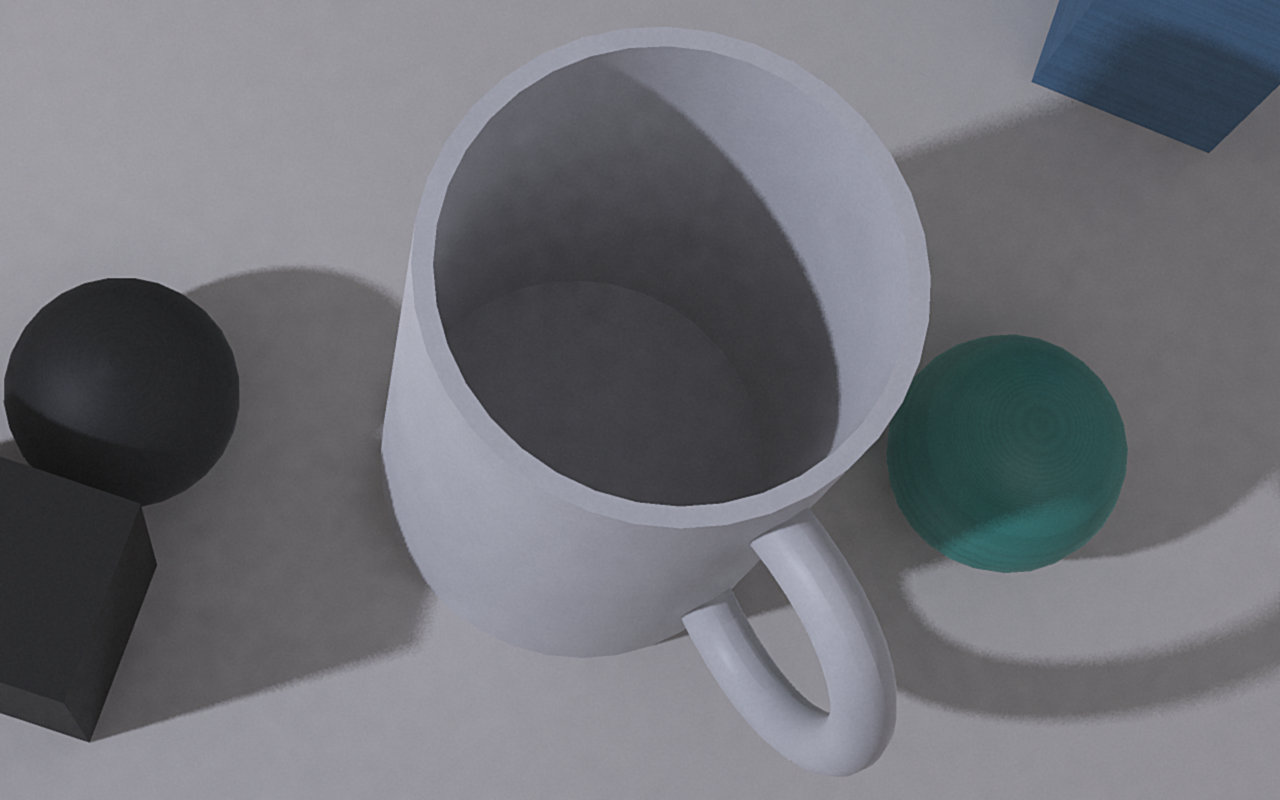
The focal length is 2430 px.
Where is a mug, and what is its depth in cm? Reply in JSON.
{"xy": [659, 360], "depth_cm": 45.0}
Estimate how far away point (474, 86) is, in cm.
46.3
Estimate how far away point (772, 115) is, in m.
0.359
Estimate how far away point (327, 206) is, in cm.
45.3
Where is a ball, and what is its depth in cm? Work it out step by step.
Location: (123, 389)
Edges: (15, 346), (235, 425)
Span in the image = √((235 - 15)² + (425 - 346)²) = 234 px
Real span ≈ 3.9 cm
Depth = focal length × real span / span in the image = 2430 × 3.9 / 234 = 40.5 cm
